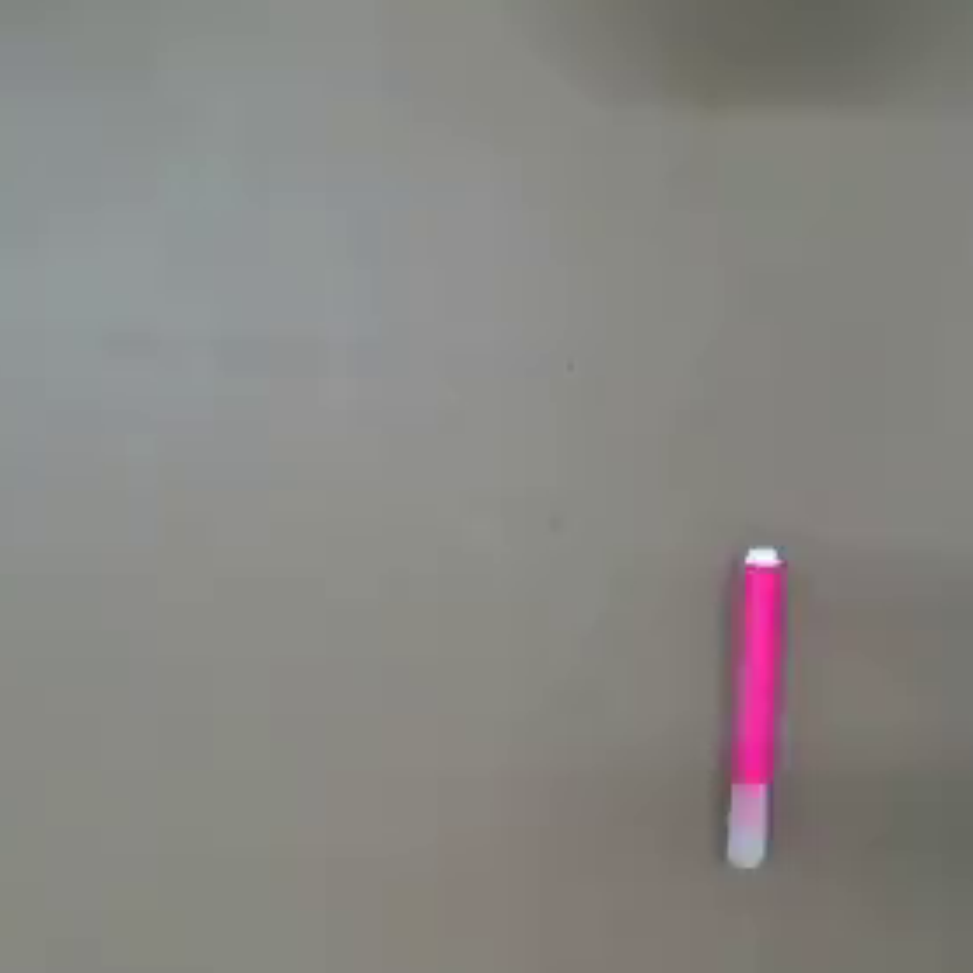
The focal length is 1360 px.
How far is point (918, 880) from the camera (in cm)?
57.4
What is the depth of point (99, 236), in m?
0.551
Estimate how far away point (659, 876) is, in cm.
57.8
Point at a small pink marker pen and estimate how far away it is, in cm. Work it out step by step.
Position in the image: (764, 565)
Edges: (749, 866), (763, 548)
Size in pixels = √((763 - 749)² + (866 - 548)²) = 318 px
Physical size ≈ 13.2 cm
Distance = focal length × physical size / size in pixels = 1360 × 13.2 / 318 = 56.5 cm
